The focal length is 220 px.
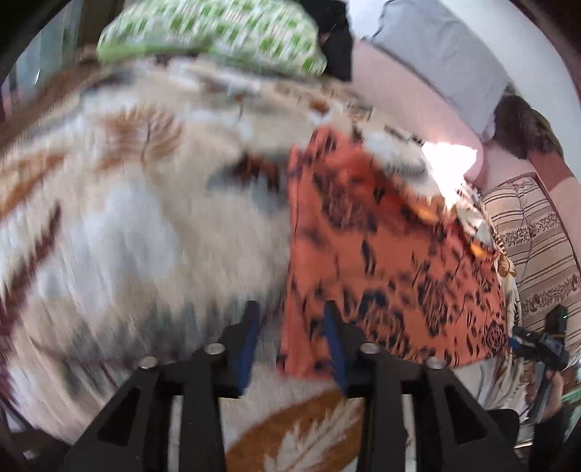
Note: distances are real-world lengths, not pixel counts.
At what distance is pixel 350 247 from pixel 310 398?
128 mm

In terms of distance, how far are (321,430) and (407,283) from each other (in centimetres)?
15.9

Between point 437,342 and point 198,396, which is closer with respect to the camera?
point 198,396

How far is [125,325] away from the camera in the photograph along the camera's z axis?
0.361ft

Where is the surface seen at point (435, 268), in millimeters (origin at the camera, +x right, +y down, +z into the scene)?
(182, 24, 234)

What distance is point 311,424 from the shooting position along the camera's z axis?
130 mm

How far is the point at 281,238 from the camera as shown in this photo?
196 millimetres

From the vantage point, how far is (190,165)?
19.0cm

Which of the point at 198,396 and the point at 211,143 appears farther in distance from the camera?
the point at 211,143

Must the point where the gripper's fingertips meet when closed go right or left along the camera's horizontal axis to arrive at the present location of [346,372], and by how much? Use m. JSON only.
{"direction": "right", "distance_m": 0.020}

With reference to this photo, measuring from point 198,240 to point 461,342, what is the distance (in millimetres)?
322

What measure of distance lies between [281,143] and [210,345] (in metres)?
0.263

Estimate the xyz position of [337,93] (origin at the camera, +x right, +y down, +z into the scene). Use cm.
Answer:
(12.0, -39.2, 45.1)

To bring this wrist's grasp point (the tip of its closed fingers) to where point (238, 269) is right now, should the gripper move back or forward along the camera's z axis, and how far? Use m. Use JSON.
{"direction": "forward", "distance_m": 0.034}

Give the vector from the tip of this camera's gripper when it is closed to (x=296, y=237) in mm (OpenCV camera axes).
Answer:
(6, -43, 41)

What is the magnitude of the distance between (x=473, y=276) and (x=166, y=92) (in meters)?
0.580

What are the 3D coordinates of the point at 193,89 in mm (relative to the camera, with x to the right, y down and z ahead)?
(-153, -254, 261)

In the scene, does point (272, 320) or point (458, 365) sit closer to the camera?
point (272, 320)

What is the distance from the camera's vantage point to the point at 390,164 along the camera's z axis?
38.9 centimetres

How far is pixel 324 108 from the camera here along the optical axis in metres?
0.380

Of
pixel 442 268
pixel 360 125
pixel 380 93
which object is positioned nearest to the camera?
pixel 442 268

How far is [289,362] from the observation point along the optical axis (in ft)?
0.415

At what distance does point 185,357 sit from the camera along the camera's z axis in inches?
4.75

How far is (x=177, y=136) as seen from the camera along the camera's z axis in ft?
0.662

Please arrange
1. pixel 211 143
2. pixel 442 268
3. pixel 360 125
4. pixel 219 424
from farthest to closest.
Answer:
pixel 360 125 → pixel 442 268 → pixel 211 143 → pixel 219 424

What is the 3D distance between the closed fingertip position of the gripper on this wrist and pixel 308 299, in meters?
0.024

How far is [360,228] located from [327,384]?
0.463 feet
